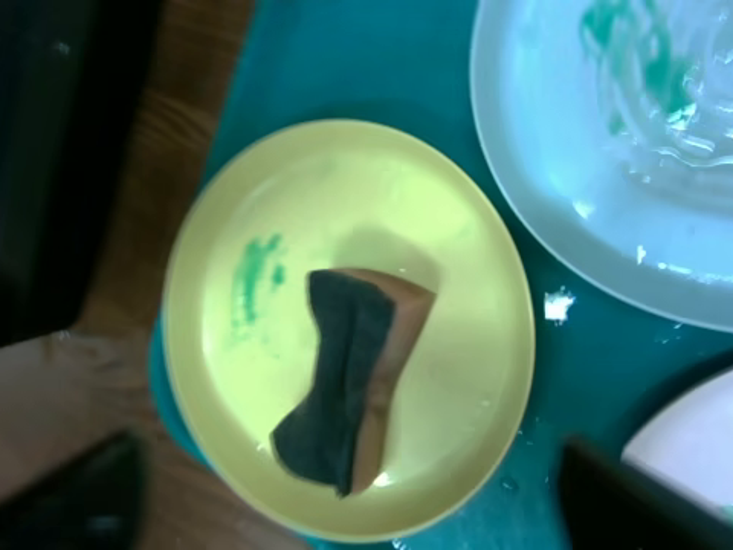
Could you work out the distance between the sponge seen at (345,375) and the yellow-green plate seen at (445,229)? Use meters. Around 0.075 meters.
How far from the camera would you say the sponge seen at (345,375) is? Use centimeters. Maybe 20.7 centimeters.
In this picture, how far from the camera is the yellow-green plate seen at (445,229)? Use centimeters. It's about 21.6 centimeters away.
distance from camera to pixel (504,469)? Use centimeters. About 21.1 centimeters.
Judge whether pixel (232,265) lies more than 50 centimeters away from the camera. no
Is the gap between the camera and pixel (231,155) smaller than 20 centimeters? no
